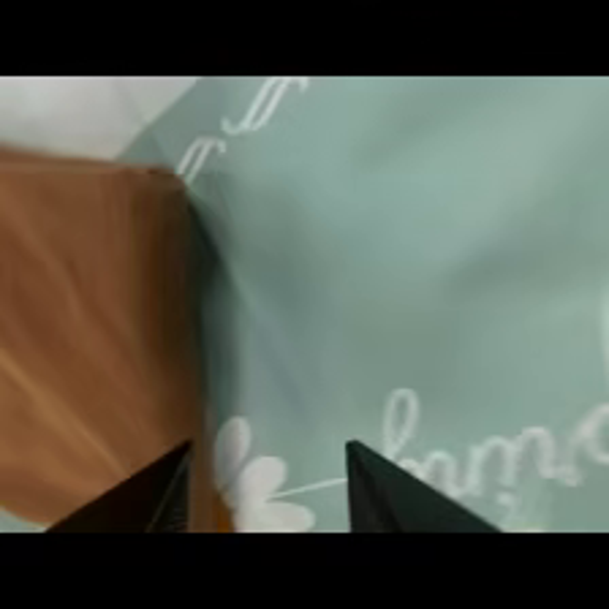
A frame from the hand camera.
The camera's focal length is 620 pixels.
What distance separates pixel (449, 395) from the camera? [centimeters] 18.2 cm
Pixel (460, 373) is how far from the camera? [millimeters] 177 mm
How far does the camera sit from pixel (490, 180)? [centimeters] 15.3 cm
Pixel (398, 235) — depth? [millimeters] 173 mm
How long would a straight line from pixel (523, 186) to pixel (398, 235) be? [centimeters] 3.5 cm
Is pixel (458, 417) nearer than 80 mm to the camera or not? No
